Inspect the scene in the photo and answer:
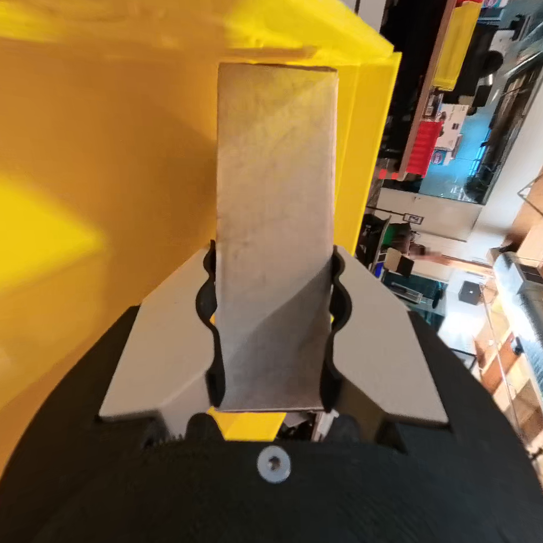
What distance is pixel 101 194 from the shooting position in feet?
0.460

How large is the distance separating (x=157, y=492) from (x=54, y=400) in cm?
3.6

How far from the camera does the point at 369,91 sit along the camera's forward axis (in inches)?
7.66

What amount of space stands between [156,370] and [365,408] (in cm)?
5.2

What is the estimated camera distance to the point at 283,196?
0.120m

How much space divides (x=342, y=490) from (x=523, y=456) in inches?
1.50

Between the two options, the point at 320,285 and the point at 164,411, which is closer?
the point at 164,411

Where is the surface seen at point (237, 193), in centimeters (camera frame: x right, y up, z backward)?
(-1.4, 3.3, -11.9)

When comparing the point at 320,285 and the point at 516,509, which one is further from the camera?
the point at 320,285

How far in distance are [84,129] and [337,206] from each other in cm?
18.5

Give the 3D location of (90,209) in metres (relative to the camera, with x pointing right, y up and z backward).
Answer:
(-0.088, 0.031, -0.138)

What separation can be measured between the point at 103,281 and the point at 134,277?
20 millimetres

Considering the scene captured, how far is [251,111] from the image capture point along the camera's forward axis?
4.59 inches

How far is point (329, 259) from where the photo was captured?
4.84 inches

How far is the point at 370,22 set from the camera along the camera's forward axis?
432 mm

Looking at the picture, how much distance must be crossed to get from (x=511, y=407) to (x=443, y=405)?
5.987 m

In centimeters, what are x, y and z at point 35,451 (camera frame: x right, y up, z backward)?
(-4.6, -3.5, -5.6)

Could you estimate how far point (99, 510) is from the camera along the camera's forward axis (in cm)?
4.5

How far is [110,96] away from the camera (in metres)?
0.130

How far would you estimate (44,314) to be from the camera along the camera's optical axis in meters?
0.134
